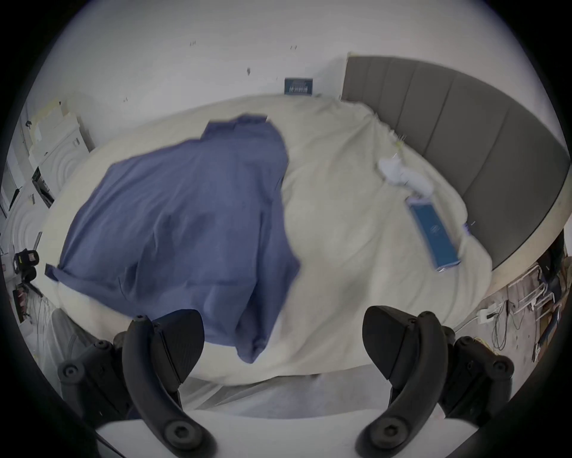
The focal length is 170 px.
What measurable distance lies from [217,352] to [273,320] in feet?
0.263

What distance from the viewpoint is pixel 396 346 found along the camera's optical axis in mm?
64

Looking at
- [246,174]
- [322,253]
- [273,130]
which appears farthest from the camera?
[273,130]

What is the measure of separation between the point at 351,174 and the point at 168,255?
34.2 cm

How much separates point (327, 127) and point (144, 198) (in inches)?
19.42

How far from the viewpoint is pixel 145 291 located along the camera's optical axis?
0.628 feet

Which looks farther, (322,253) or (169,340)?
(322,253)

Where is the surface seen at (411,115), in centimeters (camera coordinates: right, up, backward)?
(35.2, 31.9, -31.6)

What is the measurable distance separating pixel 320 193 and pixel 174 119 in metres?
0.888

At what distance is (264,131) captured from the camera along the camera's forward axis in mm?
387

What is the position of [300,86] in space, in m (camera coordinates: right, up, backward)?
(0.092, 0.897, -0.810)

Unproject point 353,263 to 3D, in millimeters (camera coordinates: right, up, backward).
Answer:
(86, -43, -203)

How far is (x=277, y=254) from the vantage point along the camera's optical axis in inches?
8.42

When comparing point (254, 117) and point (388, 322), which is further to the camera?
point (254, 117)

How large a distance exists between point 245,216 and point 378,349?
0.744ft

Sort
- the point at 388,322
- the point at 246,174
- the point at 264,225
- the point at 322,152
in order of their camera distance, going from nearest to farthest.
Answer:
the point at 388,322, the point at 264,225, the point at 246,174, the point at 322,152

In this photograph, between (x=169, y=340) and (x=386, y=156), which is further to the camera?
(x=386, y=156)

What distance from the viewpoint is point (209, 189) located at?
0.918ft

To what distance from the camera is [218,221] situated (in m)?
0.243

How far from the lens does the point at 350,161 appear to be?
1.048ft

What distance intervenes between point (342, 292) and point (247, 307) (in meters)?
0.112

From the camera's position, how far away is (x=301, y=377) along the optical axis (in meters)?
0.141

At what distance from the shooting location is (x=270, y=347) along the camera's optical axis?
15.8 cm
